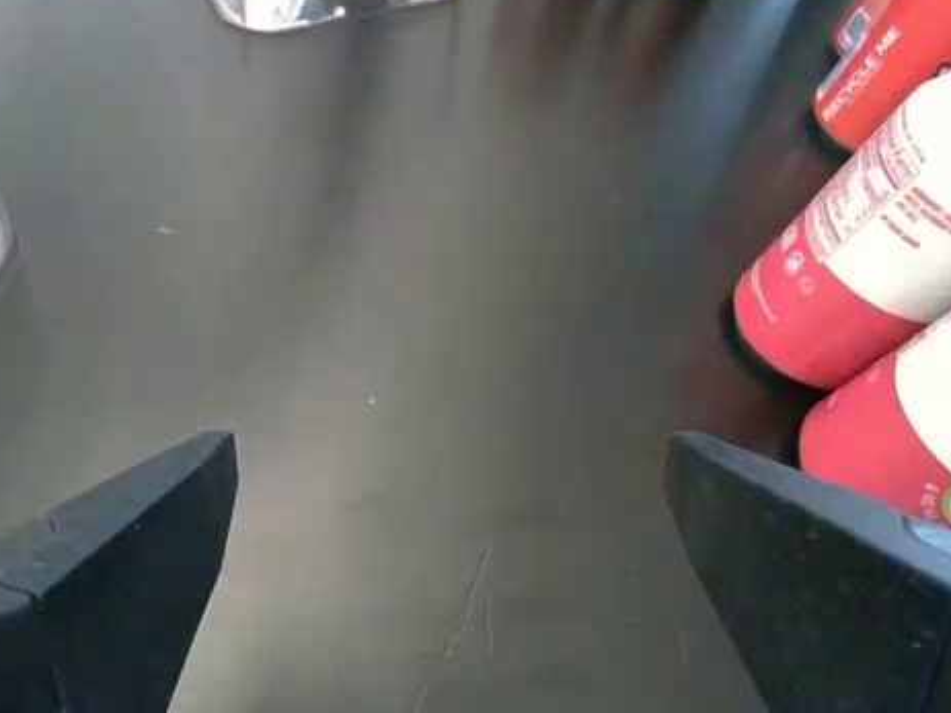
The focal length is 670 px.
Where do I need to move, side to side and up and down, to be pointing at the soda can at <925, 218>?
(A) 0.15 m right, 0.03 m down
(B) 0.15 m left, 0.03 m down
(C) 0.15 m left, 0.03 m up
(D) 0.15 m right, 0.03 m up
D
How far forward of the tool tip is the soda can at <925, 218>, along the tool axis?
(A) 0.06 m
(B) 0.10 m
B
